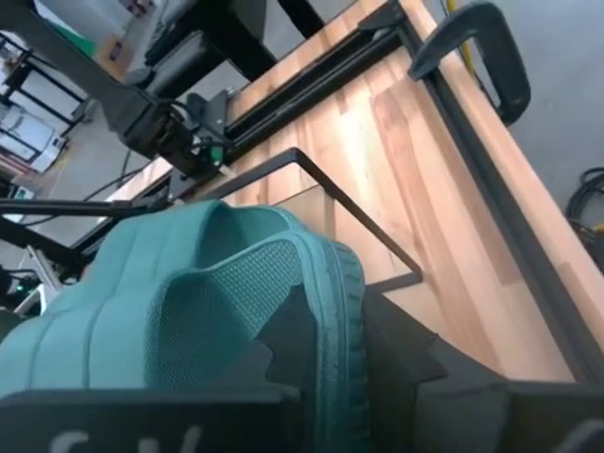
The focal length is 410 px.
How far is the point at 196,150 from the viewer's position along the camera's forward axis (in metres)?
0.658

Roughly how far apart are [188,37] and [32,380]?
0.910 metres

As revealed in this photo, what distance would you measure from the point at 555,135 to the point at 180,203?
120.2 cm

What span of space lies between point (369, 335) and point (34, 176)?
621.8 centimetres

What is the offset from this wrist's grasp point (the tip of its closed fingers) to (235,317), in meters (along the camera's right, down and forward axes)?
(-0.033, 0.014, 0.040)

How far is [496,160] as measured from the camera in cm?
35.0

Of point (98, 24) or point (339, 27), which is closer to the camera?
point (339, 27)

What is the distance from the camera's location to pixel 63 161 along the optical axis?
16.930 ft

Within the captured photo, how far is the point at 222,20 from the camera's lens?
835mm

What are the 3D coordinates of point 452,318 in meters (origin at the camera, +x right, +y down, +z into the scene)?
(0.115, 0.071, 0.313)

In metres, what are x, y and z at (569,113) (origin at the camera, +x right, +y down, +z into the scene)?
(0.851, -0.359, 1.302)

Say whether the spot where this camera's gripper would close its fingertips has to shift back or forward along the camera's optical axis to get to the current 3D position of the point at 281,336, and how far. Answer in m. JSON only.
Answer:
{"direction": "back", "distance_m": 0.035}

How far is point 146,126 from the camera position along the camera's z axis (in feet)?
1.917

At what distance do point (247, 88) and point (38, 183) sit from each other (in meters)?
5.456

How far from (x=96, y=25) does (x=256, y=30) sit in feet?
17.042

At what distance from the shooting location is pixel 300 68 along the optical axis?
67.3 centimetres

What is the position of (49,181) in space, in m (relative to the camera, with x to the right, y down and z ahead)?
(-3.238, -0.573, 5.147)

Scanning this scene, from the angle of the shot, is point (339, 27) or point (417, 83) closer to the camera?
point (417, 83)

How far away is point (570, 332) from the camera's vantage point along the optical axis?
250mm

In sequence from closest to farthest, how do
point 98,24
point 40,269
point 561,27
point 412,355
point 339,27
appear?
point 412,355, point 339,27, point 40,269, point 561,27, point 98,24

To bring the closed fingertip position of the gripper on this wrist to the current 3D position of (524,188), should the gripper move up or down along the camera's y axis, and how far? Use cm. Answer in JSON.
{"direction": "up", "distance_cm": 5.0}

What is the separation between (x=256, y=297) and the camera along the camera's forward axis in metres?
0.142

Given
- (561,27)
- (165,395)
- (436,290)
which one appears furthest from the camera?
(561,27)

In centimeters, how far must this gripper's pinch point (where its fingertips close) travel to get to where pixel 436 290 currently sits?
24.7

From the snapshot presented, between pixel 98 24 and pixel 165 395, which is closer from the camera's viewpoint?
pixel 165 395

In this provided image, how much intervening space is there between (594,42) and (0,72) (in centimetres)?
547.7

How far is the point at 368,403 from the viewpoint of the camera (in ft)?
0.284
